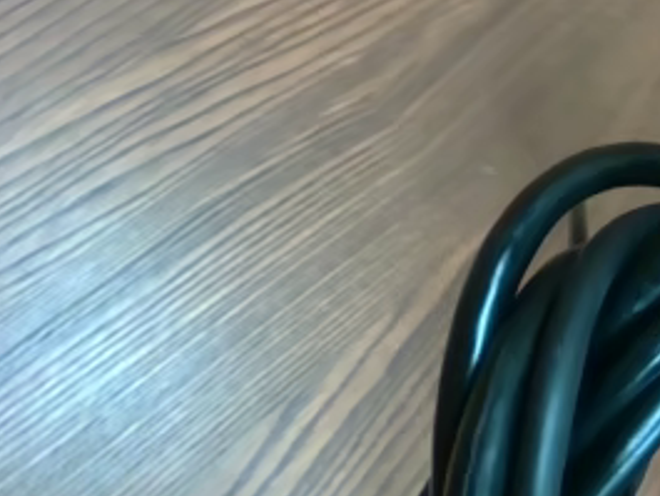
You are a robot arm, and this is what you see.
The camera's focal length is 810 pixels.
1. Checking: how far is the spot at pixel (427, 56) from my camera right now? Answer in inches. Digits only.
18
2. Check whether the distance from the camera to the spot at pixel (382, 243) is below 10 inches.
no
3. Camera distance of the spot at pixel (367, 158)? Answer in inches. Digits only.
16
